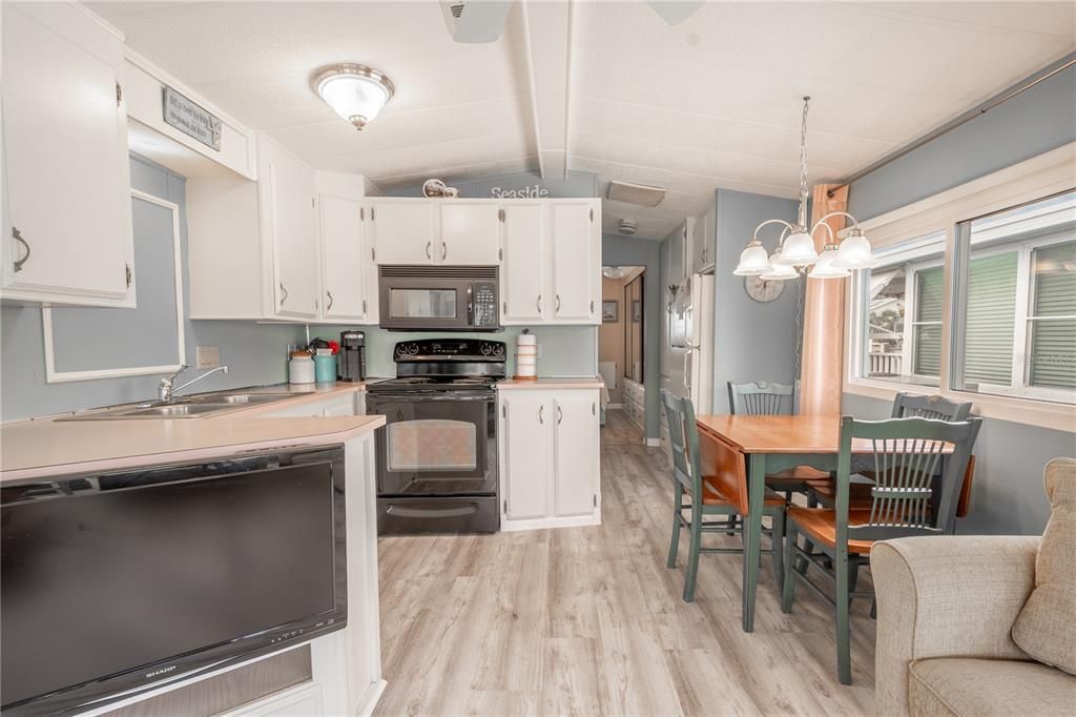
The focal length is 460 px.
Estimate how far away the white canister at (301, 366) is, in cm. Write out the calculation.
Opposite edges: (301, 351), (301, 385)
Physical span ≈ 22.9 cm
Apparent span = 385 - 351 = 34 px
Depth = focal length × physical span / apparent span = 460 × 22.9 / 34 = 309.8 cm
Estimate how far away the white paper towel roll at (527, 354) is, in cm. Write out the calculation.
Opposite edges: (527, 329), (525, 380)
Physical span ≈ 38.5 cm
Apparent span = √((527 - 525)² + (380 - 329)²) = 51 px
Depth = focal length × physical span / apparent span = 460 × 38.5 / 51 = 347.3 cm
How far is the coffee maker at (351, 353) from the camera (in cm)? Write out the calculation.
Opposite edges: (351, 330), (351, 381)
Physical span ≈ 38.5 cm
Apparent span = 381 - 330 = 51 px
Depth = focal length × physical span / apparent span = 460 × 38.5 / 51 = 347.3 cm
